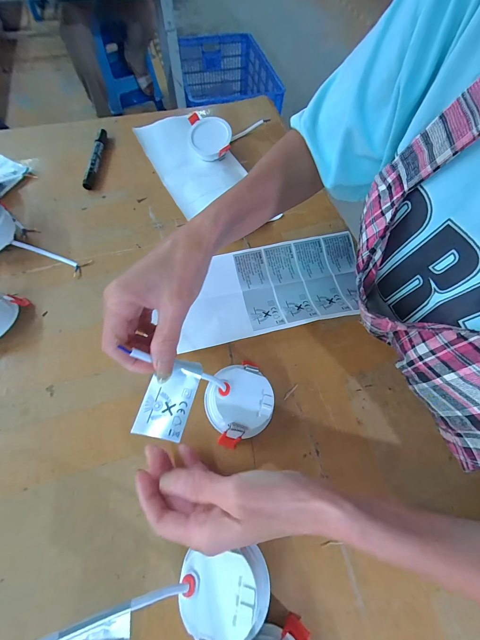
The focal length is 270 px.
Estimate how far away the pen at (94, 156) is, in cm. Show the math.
Edges: (105, 129), (86, 190)
True size parallel to the image plane ≈ 10.5 cm
Size in pixels = sqrt((105 - 86)^2 + (190 - 129)^2) = 64 px
Distance = focal length * true size / size in pixels = 270 * 10.5 / 64 = 44.3 cm
